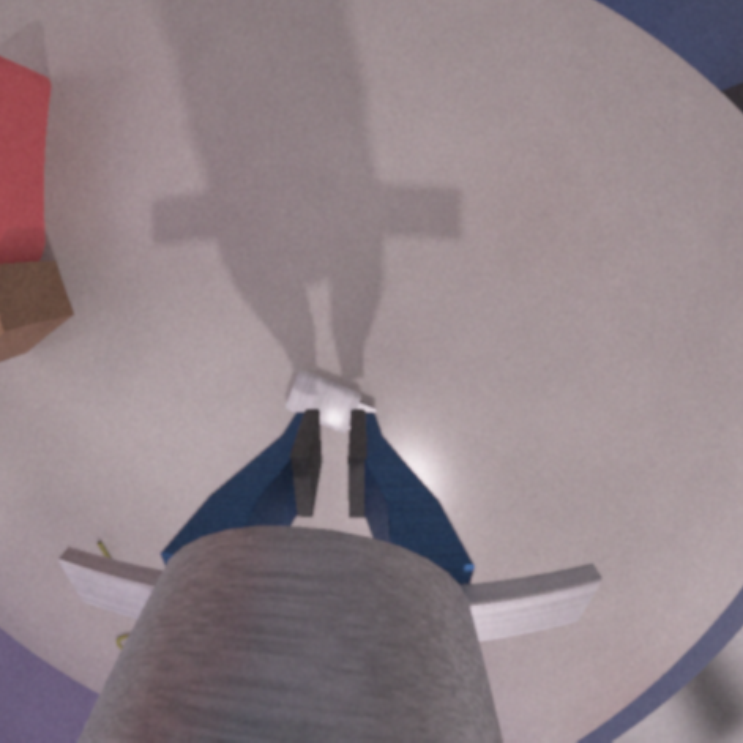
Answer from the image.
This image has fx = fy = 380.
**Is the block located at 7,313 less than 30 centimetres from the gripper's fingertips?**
yes

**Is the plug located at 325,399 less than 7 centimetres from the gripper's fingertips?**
yes

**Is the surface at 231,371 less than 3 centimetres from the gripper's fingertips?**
no

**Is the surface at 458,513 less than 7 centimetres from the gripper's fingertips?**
no

